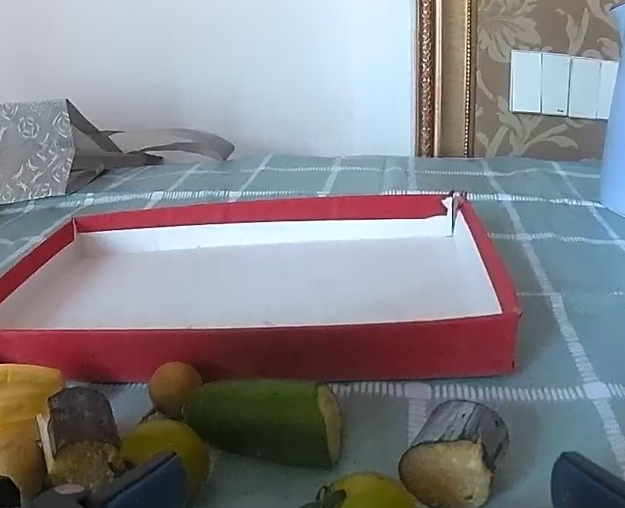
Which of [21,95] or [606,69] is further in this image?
[21,95]

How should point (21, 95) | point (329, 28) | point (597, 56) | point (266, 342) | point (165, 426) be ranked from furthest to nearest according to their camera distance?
point (21, 95), point (329, 28), point (597, 56), point (266, 342), point (165, 426)

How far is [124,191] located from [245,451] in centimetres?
48.1

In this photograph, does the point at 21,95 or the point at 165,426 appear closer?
the point at 165,426

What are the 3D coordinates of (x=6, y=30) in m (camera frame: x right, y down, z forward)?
(-0.579, -0.432, 0.868)

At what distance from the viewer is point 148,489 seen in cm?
10.5

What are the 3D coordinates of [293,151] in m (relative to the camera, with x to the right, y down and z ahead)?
(-0.032, -0.168, 0.895)

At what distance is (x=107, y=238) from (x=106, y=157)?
1.043ft

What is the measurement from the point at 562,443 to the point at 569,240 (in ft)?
0.85

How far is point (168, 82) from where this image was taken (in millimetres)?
878

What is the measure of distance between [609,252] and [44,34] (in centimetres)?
95.2

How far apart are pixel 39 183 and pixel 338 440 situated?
55.4cm

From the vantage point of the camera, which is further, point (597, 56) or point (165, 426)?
point (597, 56)

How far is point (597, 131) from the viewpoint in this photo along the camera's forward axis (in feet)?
2.39

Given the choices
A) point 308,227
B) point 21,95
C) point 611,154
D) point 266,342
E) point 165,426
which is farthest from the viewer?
point 21,95

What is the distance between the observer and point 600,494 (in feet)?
0.30

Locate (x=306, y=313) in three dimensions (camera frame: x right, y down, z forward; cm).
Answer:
(-0.3, 3.5, 32.9)

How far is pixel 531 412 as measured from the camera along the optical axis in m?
0.24

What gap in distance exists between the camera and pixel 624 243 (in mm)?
423

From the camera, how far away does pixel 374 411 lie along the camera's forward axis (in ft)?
0.81

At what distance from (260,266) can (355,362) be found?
156mm

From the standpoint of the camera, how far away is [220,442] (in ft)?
0.72

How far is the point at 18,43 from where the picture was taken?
2.870 feet
